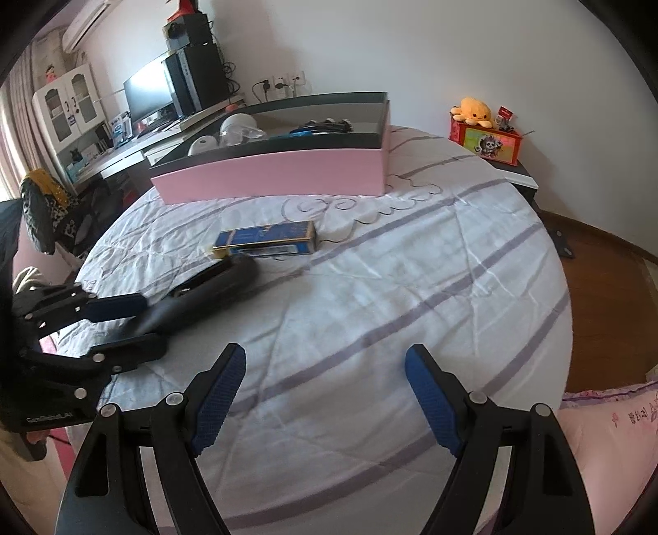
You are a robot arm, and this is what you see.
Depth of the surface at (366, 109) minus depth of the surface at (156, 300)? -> Something like 16.3 cm.
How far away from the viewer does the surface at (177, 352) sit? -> Roughly 13.5 cm.
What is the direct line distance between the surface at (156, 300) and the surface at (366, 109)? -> Best guess: 38.4 cm.
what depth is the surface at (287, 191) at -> Roughly 22.9 cm.
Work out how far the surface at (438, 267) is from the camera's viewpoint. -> 14.7 cm or so.
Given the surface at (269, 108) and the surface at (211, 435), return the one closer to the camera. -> Looks like the surface at (211, 435).
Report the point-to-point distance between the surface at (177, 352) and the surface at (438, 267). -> Approximately 17.1 cm.
